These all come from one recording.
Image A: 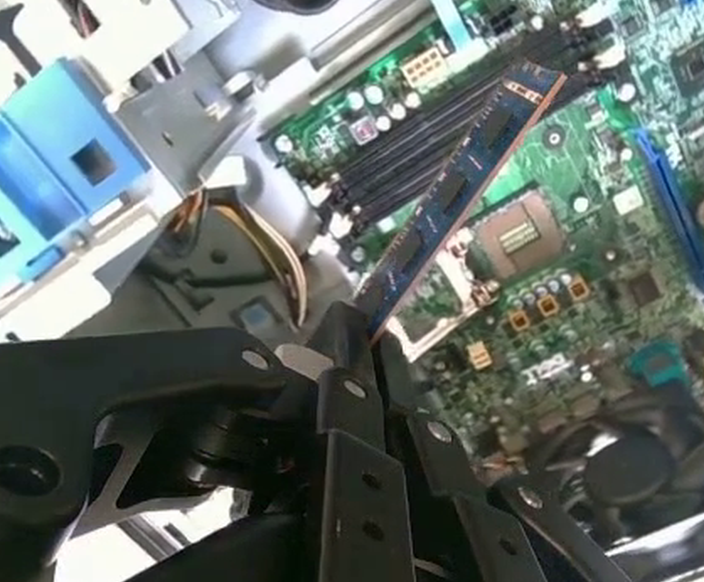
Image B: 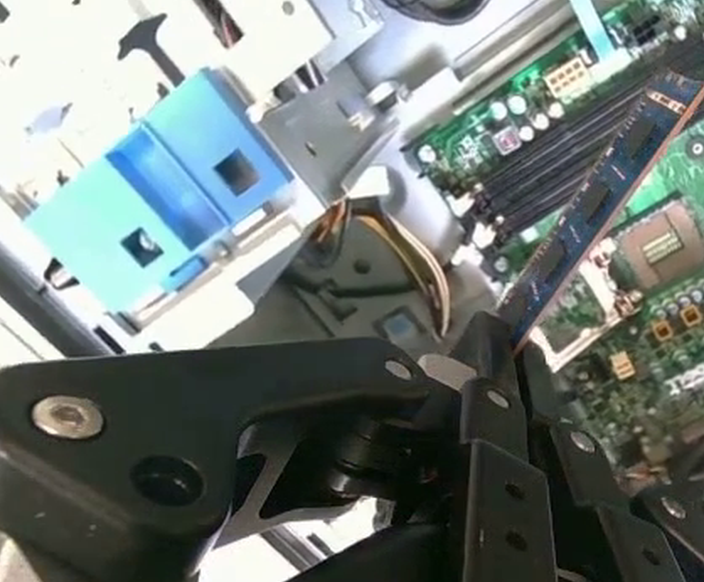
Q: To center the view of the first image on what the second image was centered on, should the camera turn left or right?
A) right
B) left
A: B
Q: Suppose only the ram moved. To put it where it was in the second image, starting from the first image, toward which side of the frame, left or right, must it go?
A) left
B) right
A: B
